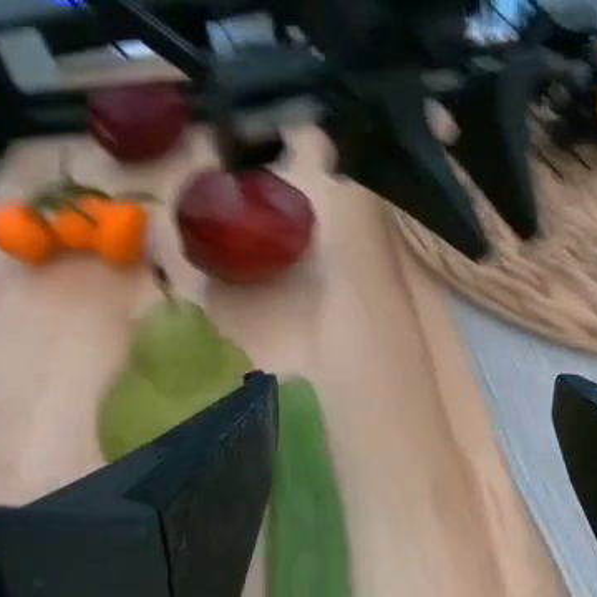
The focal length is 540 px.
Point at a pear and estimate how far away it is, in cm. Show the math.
Pixel: (184, 370)
Endpoints: (98, 420), (206, 317)
Size in pixels = √((206 - 98)² + (420 - 317)²) = 149 px
Real size ≈ 6.6 cm
Depth = focal length · real size / size in pixels = 540 · 6.6 / 149 = 23.9 cm
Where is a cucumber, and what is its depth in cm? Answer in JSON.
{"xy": [309, 572], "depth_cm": 21.8}
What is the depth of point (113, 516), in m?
0.05
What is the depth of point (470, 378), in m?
0.32
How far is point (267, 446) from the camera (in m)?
0.09
